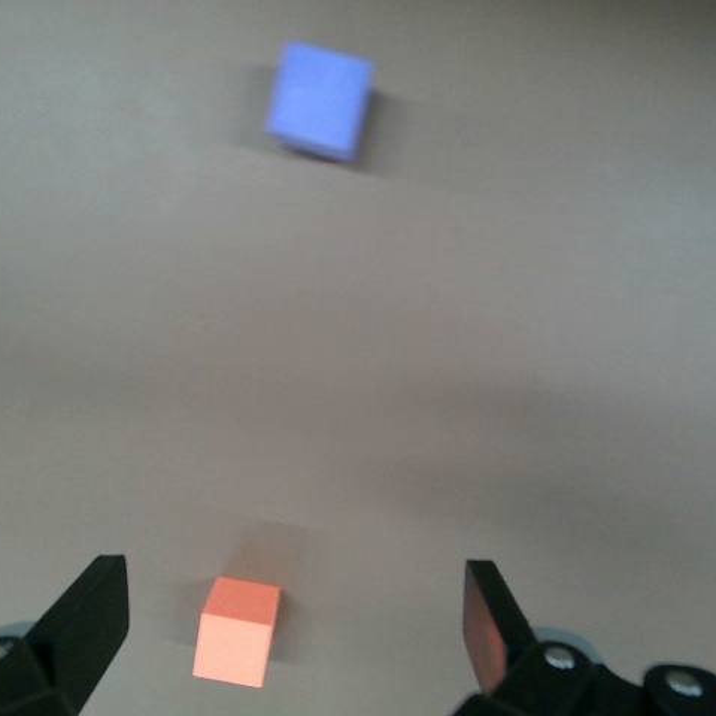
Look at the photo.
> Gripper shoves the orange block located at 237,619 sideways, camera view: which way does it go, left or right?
left
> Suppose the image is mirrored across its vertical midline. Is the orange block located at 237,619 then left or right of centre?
right
